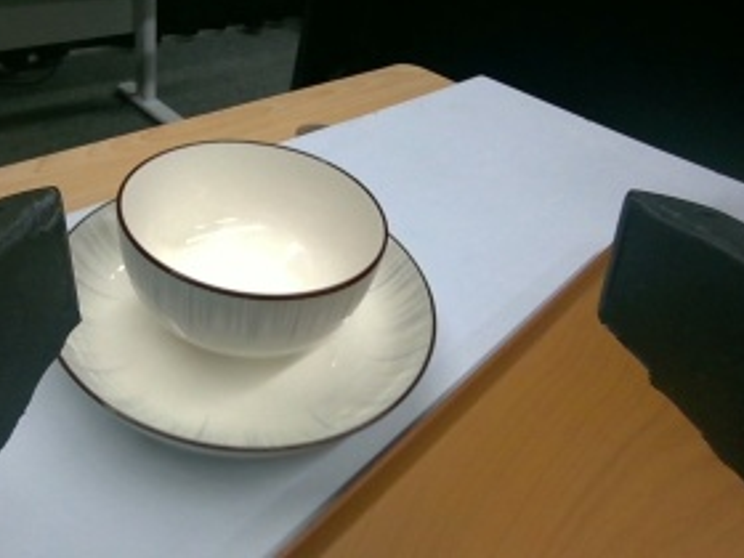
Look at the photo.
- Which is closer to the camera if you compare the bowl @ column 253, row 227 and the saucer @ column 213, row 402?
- the saucer
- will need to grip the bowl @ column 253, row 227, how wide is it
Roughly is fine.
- ~11 centimetres
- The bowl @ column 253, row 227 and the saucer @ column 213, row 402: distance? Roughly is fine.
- ~11 centimetres
